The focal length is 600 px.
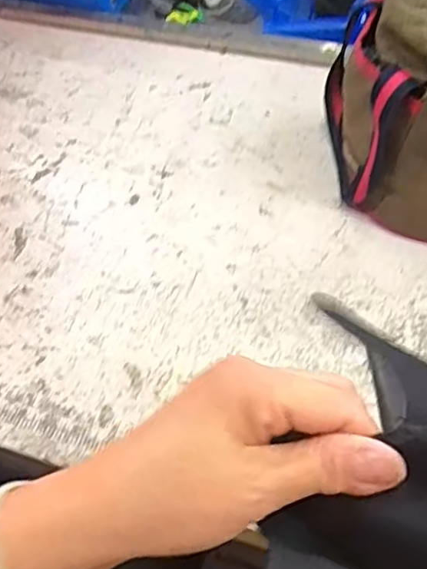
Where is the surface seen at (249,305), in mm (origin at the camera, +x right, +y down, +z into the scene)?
(30, 17, 513)

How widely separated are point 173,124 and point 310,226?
0.674 ft

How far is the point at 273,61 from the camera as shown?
0.724 meters

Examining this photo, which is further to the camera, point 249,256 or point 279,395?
point 249,256

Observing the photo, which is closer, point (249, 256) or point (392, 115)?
point (392, 115)

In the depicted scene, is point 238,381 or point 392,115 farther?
point 392,115

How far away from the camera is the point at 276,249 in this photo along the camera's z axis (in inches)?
21.61

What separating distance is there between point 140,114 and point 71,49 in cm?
15.8

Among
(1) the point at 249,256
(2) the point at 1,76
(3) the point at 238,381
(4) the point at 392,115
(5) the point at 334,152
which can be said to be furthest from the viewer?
(2) the point at 1,76

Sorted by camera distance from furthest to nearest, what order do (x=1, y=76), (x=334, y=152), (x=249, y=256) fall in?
(x=1, y=76) > (x=334, y=152) > (x=249, y=256)

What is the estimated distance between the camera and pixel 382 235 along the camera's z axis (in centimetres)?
56.0

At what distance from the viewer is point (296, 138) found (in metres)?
0.641

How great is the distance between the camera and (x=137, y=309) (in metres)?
0.508

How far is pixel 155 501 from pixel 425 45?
0.410 metres

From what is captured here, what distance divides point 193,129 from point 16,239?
229 mm

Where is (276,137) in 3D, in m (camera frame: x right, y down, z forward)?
(0.067, -0.158, 0.641)

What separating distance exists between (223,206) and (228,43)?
283 millimetres

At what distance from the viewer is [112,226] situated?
563mm

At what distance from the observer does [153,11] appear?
2.742 feet

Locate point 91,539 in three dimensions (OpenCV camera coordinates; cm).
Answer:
(-4.7, 9.6, 22.6)

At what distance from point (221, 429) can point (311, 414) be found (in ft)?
0.121

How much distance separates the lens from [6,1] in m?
0.787

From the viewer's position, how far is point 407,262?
0.543m
